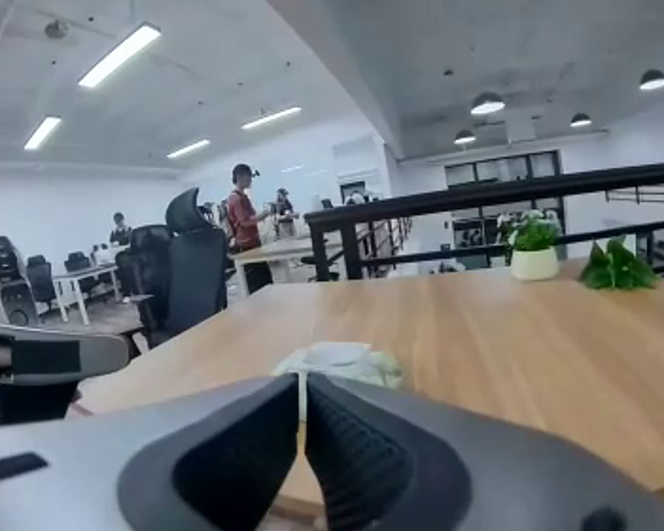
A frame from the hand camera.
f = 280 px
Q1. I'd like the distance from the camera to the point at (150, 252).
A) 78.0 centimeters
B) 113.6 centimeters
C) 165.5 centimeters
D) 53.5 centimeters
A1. C

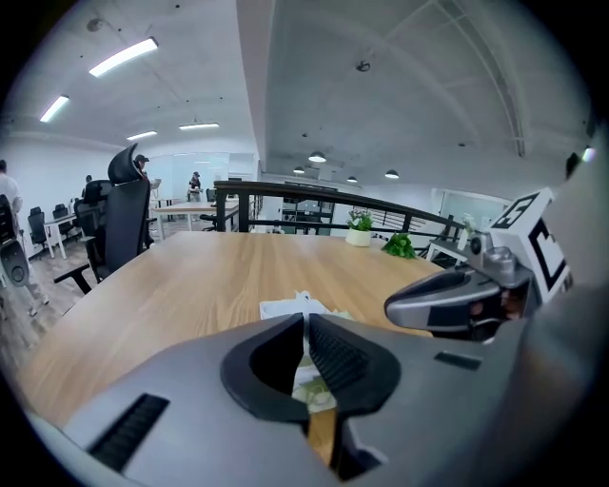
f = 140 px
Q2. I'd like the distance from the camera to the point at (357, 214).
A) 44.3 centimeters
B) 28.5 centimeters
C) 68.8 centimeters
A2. C

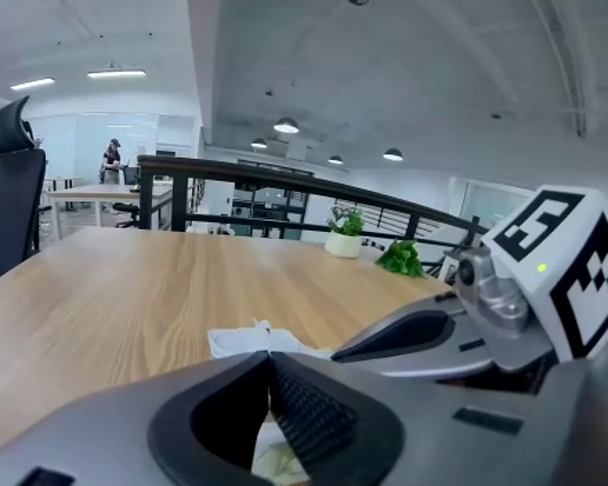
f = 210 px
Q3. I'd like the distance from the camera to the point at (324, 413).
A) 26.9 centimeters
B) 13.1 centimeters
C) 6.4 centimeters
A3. C

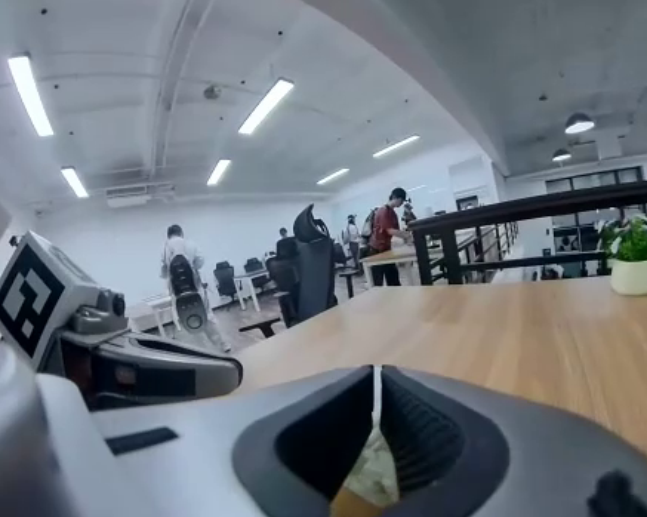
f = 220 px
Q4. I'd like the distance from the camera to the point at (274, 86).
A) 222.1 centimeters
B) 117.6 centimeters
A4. A

